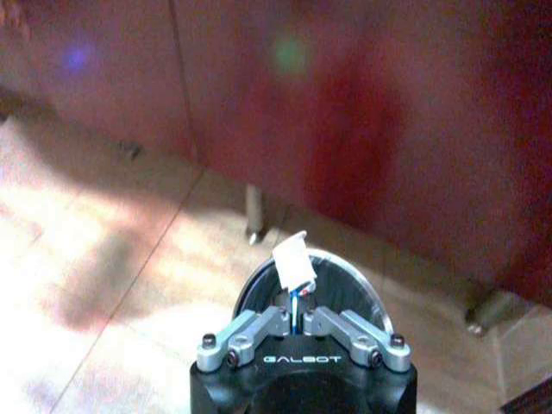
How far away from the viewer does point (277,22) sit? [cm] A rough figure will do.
That's 43 cm.
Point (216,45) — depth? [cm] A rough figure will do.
49 cm.
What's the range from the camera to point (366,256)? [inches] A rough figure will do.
It's about 31 in away.
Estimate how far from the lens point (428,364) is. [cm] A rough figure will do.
Roughly 66 cm from the viewpoint.
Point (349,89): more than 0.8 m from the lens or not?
no
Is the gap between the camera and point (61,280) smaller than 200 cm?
yes
